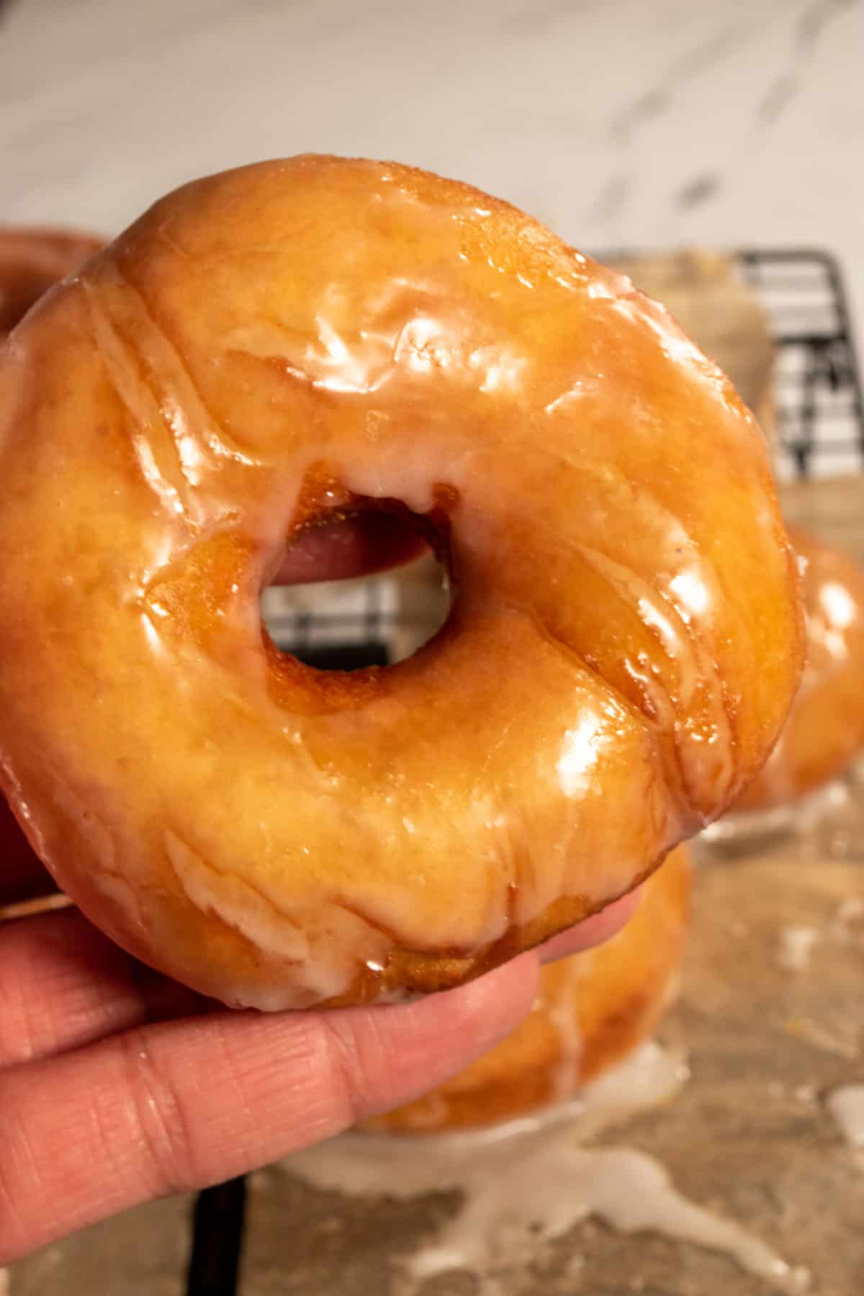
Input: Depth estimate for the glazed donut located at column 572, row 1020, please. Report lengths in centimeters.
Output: The camera's distance to the glazed donut located at column 572, row 1020 comes out to 30.6 cm.
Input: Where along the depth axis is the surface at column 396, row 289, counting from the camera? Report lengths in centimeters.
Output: The surface at column 396, row 289 is at a depth of 23.0 cm.
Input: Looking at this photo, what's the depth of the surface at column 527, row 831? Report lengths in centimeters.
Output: The depth of the surface at column 527, row 831 is 22.8 cm.
